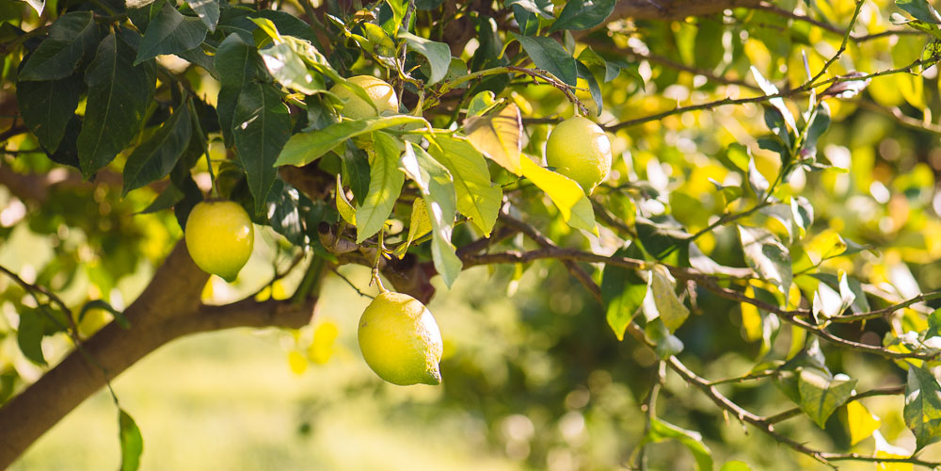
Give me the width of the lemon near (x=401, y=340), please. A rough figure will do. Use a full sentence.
The physical width of the lemon near (x=401, y=340) comes out to 65 millimeters.
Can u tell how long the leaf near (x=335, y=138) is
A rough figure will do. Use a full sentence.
The longest visible dimension of the leaf near (x=335, y=138) is 112 millimeters.
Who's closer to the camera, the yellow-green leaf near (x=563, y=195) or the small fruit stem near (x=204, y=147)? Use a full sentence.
Between the yellow-green leaf near (x=563, y=195) and the small fruit stem near (x=204, y=147), the one more in the foreground is the yellow-green leaf.
